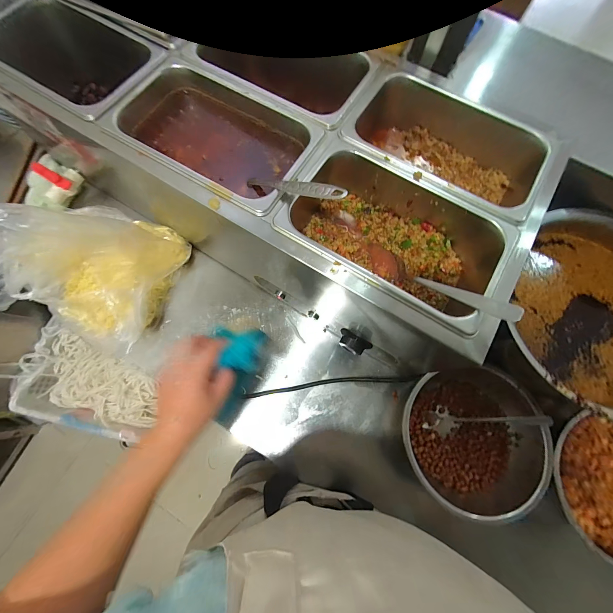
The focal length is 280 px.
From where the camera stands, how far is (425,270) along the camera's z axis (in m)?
0.391

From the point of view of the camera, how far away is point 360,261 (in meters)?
0.401

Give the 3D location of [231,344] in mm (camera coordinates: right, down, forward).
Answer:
(-91, 46, 347)

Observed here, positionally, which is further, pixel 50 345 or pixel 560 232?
pixel 50 345

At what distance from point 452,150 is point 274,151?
280 millimetres

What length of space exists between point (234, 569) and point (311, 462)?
1.058 feet

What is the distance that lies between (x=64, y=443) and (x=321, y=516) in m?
1.558

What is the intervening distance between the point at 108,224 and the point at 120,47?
36.2 centimetres

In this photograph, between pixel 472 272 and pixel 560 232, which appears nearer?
pixel 472 272

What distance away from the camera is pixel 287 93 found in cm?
59.2

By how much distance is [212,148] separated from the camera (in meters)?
0.400

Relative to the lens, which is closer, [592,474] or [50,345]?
[592,474]

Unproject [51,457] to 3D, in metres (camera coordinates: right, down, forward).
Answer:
(-1.122, 0.665, 1.247)

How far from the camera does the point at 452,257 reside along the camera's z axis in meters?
0.401

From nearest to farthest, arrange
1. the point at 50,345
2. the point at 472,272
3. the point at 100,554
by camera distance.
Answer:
the point at 100,554 < the point at 472,272 < the point at 50,345

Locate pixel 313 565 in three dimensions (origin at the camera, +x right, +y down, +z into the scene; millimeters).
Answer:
(5, 175, 191)

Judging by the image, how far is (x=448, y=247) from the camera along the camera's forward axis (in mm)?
392

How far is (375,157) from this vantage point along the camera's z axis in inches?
14.30

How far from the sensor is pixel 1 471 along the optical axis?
3.725ft

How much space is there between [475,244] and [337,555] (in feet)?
1.217

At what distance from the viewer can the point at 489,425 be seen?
47.7cm

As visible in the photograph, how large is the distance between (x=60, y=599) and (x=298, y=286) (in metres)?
0.449

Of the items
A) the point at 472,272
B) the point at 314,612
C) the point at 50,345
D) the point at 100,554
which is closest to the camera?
the point at 314,612
